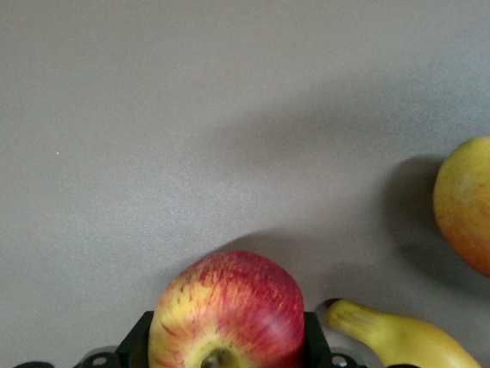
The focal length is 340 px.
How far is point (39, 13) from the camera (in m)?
0.188
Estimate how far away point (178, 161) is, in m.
0.189
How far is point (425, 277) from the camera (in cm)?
18.2
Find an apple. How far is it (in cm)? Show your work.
Position in the image: (227, 328)
Edge pixels: (149, 332), (304, 332)
Size in pixels = 304 - 149 = 155 px
Physical size ≈ 6.1 cm
Distance from the camera = focal length × physical size / size in pixels = 340 × 6.1 / 155 = 13.4 cm
